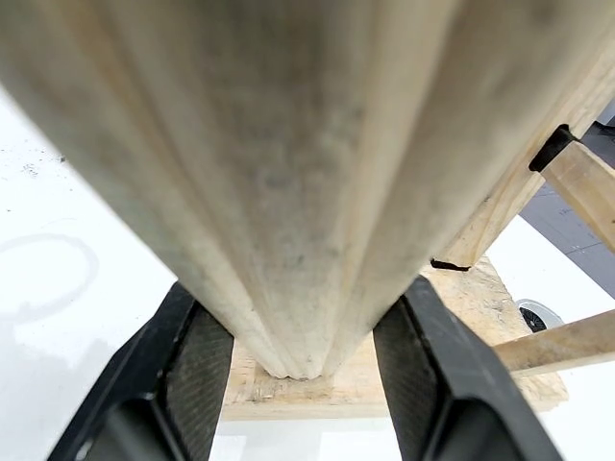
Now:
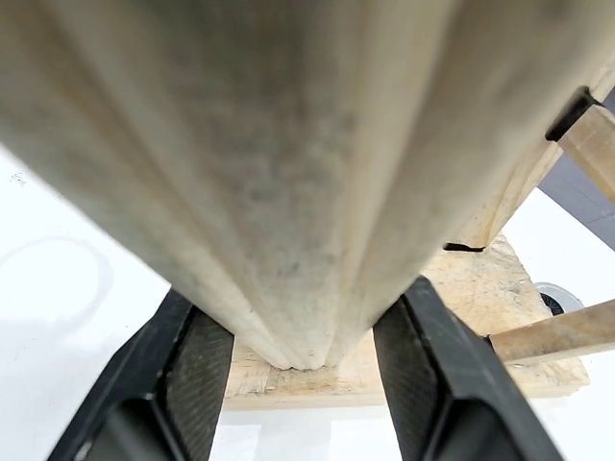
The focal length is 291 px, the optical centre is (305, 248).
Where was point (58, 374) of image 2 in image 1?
[65, 361]
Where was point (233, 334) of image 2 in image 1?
on the gripper
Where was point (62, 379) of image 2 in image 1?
[70, 366]
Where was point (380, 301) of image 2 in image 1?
on the gripper
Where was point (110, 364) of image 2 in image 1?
on the gripper
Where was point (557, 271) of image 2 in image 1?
[539, 290]
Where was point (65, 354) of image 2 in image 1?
[74, 342]
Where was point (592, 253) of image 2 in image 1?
[569, 276]
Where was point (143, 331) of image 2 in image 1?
on the gripper
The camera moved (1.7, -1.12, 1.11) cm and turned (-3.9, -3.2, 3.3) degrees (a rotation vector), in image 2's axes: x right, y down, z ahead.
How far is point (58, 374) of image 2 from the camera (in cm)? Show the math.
In image 1: (65, 361)
Lens distortion: small
Without the rotation = (65, 361) rotated by (3.9, 3.2, -3.3) degrees = (102, 347)
Parallax in x = 102 - 58 = 44 px
Pixels from centre = 102 - 305 = -203 px
Depth = (focal length * move right - pixels from centre * move ahead) / parallax = (291 * 1.7 - (-203) * 1.11) / 44 = (494.7 - (-225.33)) / 44 = 720.03 / 44 = 16.4 cm
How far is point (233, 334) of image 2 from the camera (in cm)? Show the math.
In image 1: it moves with the camera, so can't triangulate
Estimated depth ~ 8.3 cm
